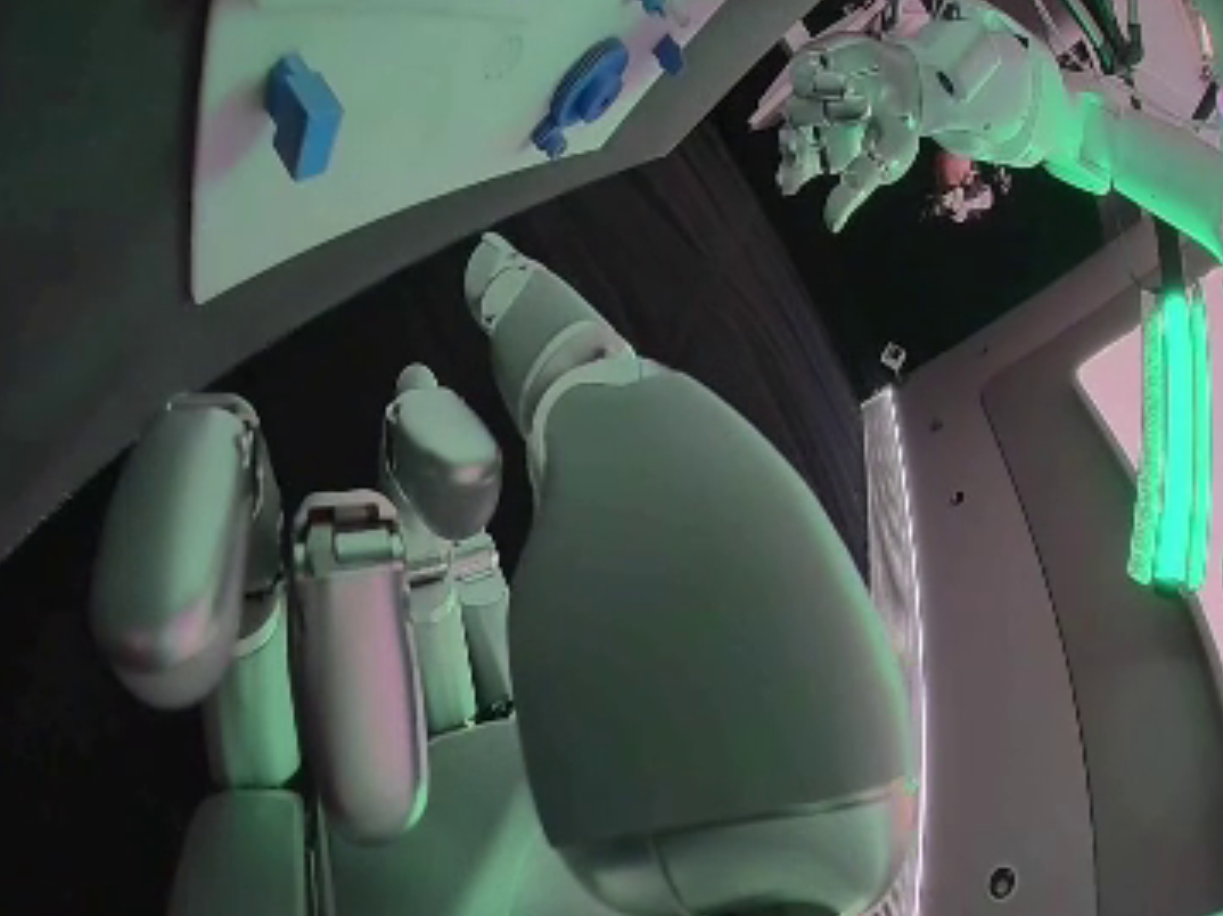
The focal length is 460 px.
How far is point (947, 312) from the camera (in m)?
2.283
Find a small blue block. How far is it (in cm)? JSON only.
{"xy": [302, 114], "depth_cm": 10.2}
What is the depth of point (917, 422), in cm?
222.2
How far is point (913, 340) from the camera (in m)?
2.452
